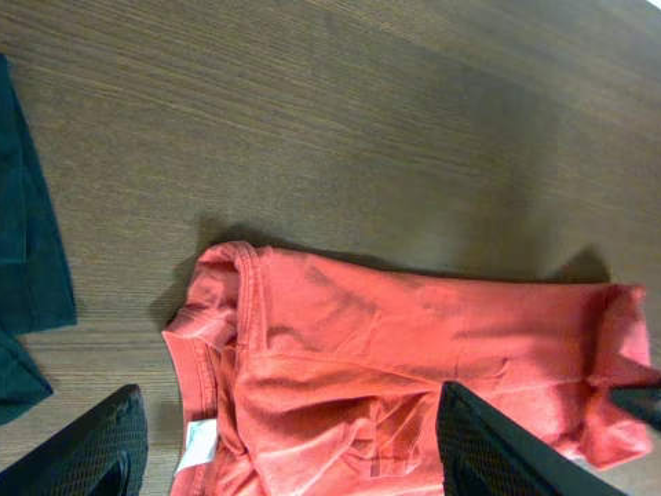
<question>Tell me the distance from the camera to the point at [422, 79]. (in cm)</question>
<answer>39 cm</answer>
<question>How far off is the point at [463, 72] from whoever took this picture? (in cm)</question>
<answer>41 cm</answer>
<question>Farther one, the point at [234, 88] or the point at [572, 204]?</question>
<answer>the point at [572, 204]</answer>
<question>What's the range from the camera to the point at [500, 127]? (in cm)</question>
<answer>44 cm</answer>
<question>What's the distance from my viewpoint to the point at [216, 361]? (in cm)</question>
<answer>31 cm</answer>
